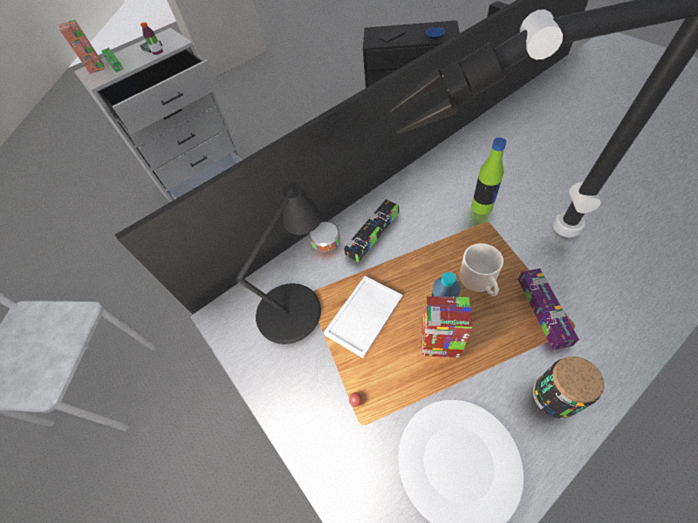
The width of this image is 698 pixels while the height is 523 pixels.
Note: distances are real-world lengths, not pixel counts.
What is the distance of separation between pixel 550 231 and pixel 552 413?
490mm

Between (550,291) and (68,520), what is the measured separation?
200.8 centimetres

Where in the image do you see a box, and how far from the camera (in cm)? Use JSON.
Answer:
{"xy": [372, 230], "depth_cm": 104.6}

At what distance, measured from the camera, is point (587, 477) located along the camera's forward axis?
1.451m

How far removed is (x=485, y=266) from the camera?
0.981m

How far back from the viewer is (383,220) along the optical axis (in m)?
1.062

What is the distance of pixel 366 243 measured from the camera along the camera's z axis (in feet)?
3.355

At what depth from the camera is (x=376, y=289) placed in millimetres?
976

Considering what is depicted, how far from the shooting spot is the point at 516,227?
1.045 meters

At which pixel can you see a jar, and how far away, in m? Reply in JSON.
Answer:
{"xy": [568, 387], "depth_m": 0.679}

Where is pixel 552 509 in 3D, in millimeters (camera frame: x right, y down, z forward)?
(755, 920, 1407)

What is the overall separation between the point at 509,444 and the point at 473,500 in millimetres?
124

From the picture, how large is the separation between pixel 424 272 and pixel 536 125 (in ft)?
2.290

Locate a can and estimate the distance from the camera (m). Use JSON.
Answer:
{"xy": [325, 236], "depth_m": 1.051}

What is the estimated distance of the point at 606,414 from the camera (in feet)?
2.510

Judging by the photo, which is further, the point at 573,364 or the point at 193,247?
the point at 193,247

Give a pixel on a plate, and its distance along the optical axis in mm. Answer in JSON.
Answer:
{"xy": [460, 465], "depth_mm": 739}

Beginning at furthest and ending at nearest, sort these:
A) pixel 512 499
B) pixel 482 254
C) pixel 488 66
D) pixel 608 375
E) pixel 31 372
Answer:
pixel 31 372 > pixel 482 254 > pixel 608 375 > pixel 512 499 > pixel 488 66

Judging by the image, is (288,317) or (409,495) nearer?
(409,495)

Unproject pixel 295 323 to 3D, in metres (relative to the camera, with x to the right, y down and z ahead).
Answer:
(-0.131, 0.153, 0.930)

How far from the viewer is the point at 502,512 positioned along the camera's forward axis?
68.2 centimetres
